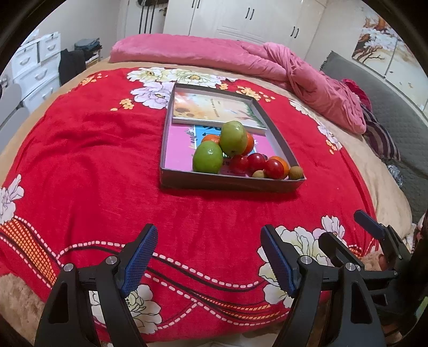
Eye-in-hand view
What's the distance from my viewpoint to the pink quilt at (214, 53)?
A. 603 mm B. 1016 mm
A
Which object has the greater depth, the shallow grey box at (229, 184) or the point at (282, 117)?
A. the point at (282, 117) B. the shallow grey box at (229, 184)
A
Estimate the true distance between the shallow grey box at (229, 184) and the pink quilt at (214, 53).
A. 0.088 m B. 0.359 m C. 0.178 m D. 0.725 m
D
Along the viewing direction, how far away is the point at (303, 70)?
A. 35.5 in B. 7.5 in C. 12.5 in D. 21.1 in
D
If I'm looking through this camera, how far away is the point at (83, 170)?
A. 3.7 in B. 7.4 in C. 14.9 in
B
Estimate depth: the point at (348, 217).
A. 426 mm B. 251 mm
B
